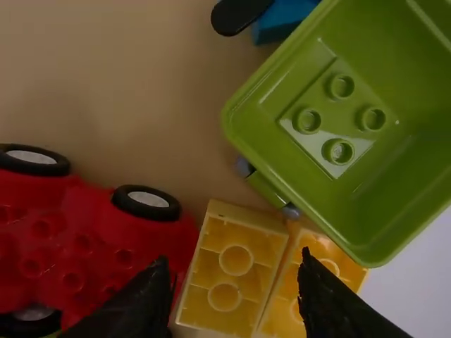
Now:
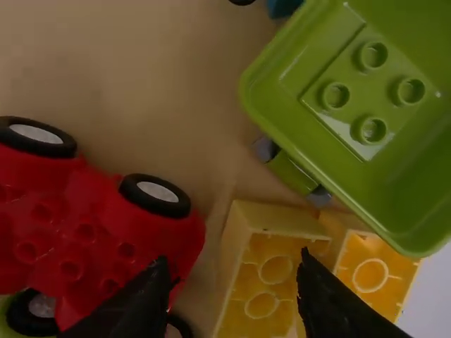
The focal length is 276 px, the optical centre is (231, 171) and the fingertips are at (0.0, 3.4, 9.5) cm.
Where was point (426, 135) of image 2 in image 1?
[386, 158]
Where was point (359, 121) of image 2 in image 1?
[329, 143]
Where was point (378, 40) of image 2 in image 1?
[346, 73]
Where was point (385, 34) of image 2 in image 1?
[353, 68]
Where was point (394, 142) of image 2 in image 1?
[359, 163]
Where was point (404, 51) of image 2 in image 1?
[369, 84]
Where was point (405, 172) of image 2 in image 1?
[368, 190]
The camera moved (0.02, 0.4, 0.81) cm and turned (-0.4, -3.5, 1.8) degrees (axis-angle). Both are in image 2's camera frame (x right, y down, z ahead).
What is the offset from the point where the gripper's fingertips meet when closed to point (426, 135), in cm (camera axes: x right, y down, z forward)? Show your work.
Match in image 1: (386, 158)
Lens distortion: small
With the camera's turn undone = (386, 158) rotated by (0.4, 3.5, -1.8) degrees = (409, 150)
Disparity in x = 409 − 426 = -17 px
Pixels from centre = 409 − 231 = 178 px
Depth = (focal length × move right − pixels from centre × move ahead) / disparity = (276 × 0.02 − 178 × 0.81) / (-17) = (5.52 − 144.18) / (-17) = -138.66 / (-17) = 8.2 cm
Right of the camera = (x − centre x) × depth / focal length = (426 − 231) × 8.2 / 276 = 5.8 cm
Down from the camera = (y − centre y) × depth / focal length = (135 − 171) × 8.2 / 276 = -1.1 cm
Offset = (right, down, depth) − fingertips = (5.8, -1.1, 8.2) − (0.0, 3.4, 9.5) = (5.8, -4.5, -1.3) cm
Would closing now pinch that exact spot? no
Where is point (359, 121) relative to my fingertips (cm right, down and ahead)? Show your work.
Match in image 1: (329, 143)
Lens distortion: small
With the camera's turn undone = (329, 143) rotated by (0.4, 3.5, -1.8) degrees = (348, 137)
Disparity in y = 137 − 121 = 16 px
Pixels from centre = 137 − 171 = -34 px
Depth = (focal length × move down − pixels from centre × move ahead) / disparity = (276 × 0.4 − (-34) × 0.81) / 16 = (110.4 − (-27.54)) / 16 = 137.94 / 16 = 8.6 cm
Right of the camera = (x − centre x) × depth / focal length = (359 − 231) × 8.6 / 276 = 4.0 cm
Down from the camera = (y − centre y) × depth / focal length = (121 − 171) × 8.6 / 276 = -1.6 cm
Offset = (right, down, depth) − fingertips = (4.0, -1.6, 8.6) − (0.0, 3.4, 9.5) = (4.0, -5.0, -0.9) cm
Would closing now pinch that exact spot? no
